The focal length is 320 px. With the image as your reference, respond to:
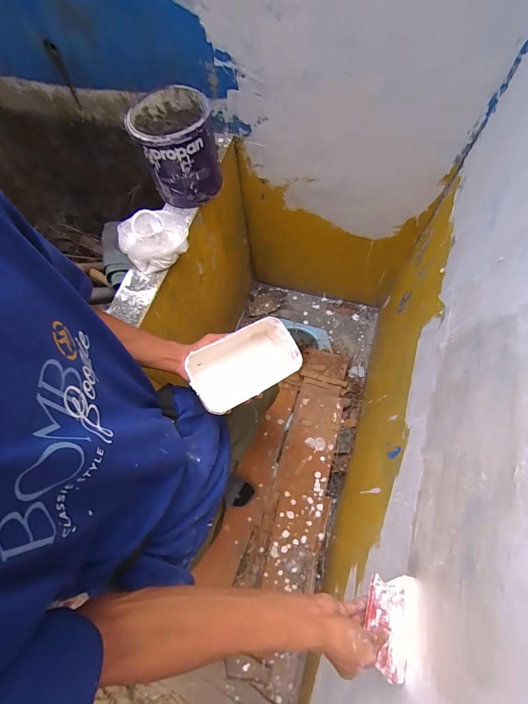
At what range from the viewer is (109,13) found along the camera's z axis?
74.5cm

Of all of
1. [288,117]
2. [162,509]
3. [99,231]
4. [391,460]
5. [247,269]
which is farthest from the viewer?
[99,231]

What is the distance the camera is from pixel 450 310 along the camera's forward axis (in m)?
0.640

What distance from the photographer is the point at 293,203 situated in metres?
1.103

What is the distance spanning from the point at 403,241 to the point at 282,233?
0.442 metres

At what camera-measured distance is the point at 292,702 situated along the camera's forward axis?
1067mm

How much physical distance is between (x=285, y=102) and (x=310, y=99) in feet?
0.209

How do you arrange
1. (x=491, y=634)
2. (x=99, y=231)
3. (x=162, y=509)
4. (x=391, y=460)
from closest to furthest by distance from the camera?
(x=491, y=634), (x=162, y=509), (x=391, y=460), (x=99, y=231)

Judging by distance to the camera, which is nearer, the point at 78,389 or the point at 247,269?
the point at 78,389

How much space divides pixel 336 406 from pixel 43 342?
1131mm

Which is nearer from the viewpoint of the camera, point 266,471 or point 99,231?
point 266,471

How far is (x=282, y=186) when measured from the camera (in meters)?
1.053

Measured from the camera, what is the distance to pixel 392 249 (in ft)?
3.765

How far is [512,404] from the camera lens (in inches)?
15.02

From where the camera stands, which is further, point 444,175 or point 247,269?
point 247,269

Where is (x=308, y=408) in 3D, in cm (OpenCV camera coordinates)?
(18.1, 22.9, 128.9)

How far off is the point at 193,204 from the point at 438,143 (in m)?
0.655

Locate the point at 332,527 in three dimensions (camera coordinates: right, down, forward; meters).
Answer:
(0.264, 0.680, 1.232)

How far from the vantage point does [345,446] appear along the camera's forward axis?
4.006 feet

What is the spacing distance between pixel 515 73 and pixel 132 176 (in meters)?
1.082

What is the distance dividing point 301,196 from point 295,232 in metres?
0.160

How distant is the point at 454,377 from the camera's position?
548 mm

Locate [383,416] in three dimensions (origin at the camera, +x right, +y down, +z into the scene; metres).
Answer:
(0.441, 0.238, 1.172)
